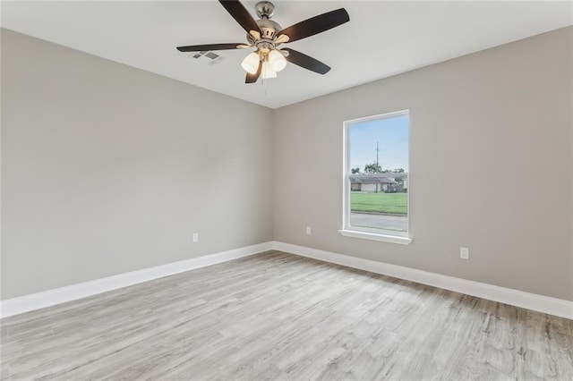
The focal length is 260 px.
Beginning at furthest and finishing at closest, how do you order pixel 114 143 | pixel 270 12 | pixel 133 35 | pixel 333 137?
pixel 333 137
pixel 114 143
pixel 133 35
pixel 270 12

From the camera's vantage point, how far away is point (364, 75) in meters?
3.45

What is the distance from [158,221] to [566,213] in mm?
4396

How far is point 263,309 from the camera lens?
255 cm

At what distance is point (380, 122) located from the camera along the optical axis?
3758 mm

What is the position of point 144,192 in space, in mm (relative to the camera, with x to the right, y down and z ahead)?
(-1810, 29, 3338)

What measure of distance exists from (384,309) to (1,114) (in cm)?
404

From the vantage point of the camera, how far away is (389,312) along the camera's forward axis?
98.0 inches

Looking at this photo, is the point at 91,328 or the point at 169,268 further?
the point at 169,268

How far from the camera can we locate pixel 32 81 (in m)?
2.56

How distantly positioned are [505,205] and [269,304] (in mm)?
2622

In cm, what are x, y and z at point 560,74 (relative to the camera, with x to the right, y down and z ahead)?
(254, -107, 242)

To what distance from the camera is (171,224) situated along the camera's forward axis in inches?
141

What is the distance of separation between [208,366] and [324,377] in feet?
2.53

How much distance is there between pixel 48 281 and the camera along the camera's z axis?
104 inches

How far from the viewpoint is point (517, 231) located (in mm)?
2627

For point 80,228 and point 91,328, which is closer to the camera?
point 91,328

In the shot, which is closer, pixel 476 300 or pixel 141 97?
pixel 476 300

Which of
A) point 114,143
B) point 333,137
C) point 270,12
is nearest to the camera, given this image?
point 270,12

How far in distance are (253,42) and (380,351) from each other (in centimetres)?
261

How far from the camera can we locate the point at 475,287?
285 cm

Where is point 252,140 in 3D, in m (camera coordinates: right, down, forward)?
(-0.61, -0.88, 4.66)

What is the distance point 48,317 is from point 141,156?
186 cm
